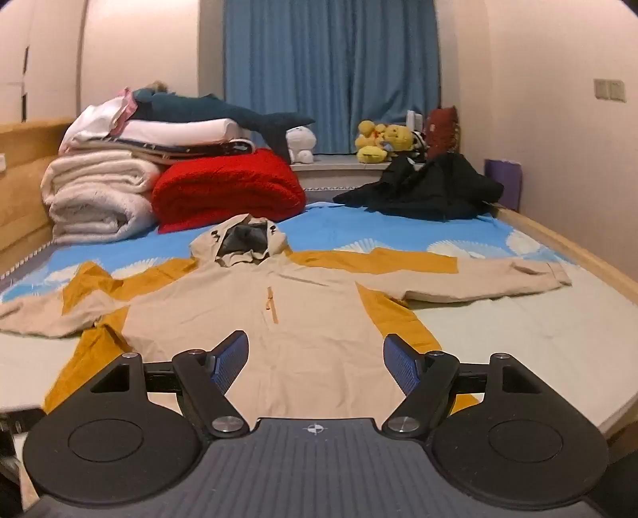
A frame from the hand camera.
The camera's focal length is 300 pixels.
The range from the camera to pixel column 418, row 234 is 0.919 m.
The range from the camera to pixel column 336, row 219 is 1.059 m.
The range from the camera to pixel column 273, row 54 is 1.788 m.
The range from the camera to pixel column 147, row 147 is 0.975 m.
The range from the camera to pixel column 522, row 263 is 0.671 m.
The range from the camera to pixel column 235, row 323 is 0.507 m.
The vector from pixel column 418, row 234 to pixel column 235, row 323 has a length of 0.653 m.
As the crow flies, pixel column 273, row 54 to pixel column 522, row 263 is 2.116 m.
